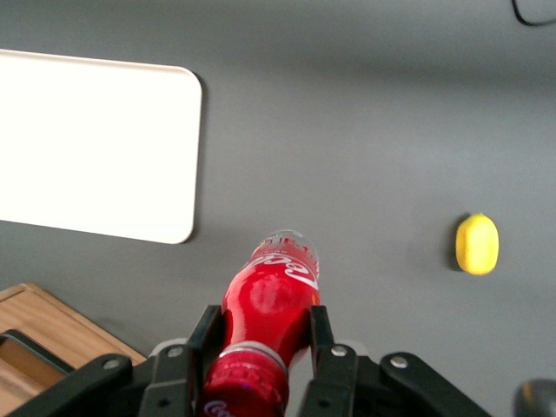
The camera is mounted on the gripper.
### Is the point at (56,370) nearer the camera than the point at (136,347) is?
yes

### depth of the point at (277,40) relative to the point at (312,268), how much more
27.0 centimeters.

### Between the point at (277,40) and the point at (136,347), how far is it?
About 54.4 centimeters.

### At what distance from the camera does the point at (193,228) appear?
Maybe 52.9 centimeters.

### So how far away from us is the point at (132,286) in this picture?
Maybe 55.3 centimeters.

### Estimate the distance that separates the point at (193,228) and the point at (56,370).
25.8 centimeters

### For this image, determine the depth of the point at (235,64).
About 48.2 centimeters from the camera.

